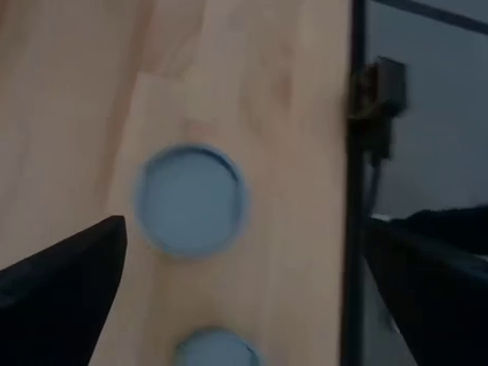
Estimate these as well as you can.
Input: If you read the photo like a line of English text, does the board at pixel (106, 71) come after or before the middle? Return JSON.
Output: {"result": "before"}
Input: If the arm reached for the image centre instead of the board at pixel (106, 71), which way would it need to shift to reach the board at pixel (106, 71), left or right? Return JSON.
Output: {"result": "left"}
